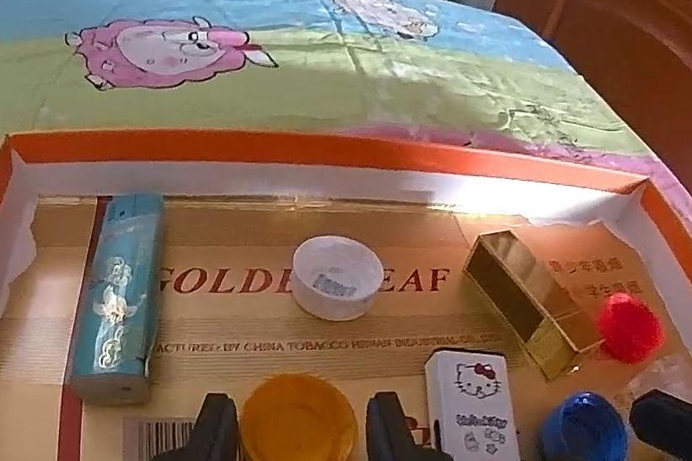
Swiping on a touchscreen showing this image from the blue cap at (586, 432) straight over to the white cap at (338, 276), would the swipe go left or right?
=> Left
Does the Hello Kitty tin at (480, 428) come before or after the image centre in a right-to-left scan?
=> Before
